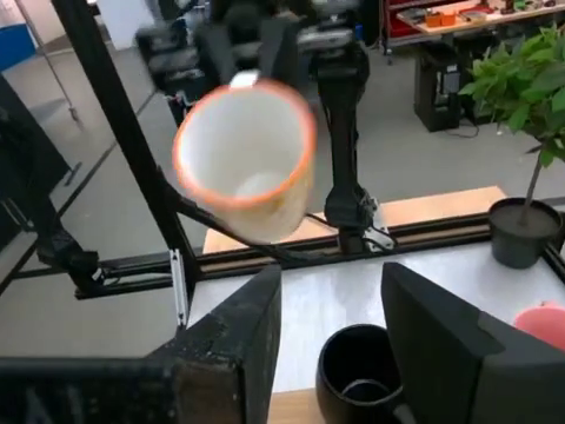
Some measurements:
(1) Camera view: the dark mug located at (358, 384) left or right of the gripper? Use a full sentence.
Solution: With the gripper as reference, the dark mug located at (358, 384) sits to the right.
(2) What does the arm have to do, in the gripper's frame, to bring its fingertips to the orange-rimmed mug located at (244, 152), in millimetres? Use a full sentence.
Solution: Relative to the jaws and in their own frame, the orange-rimmed mug located at (244, 152) is 42 millimeters to the left, 5 millimeters up and 155 millimeters forward.
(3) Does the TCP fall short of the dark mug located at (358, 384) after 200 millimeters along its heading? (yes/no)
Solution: Yes.
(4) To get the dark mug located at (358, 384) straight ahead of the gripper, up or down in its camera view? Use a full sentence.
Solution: In the camera picture, the vertical way to aim at the dark mug located at (358, 384) is down.
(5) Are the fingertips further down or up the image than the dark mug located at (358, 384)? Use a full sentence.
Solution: The fingertips are further up in the image.
